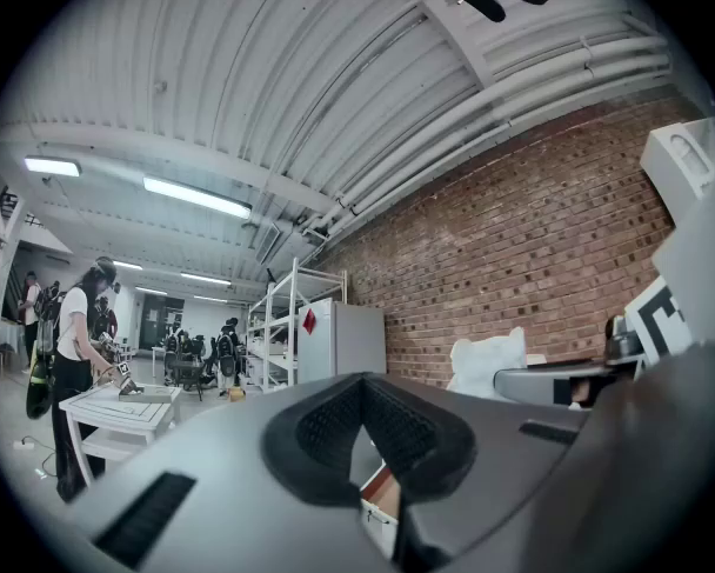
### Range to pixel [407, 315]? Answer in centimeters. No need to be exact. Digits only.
136

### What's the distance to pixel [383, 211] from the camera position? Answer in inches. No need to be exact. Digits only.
70

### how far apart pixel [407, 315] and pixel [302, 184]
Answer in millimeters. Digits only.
1775

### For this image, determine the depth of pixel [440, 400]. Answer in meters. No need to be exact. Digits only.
0.07

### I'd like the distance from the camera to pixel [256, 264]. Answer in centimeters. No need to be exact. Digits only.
335

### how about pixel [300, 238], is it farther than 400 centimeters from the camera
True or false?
False.

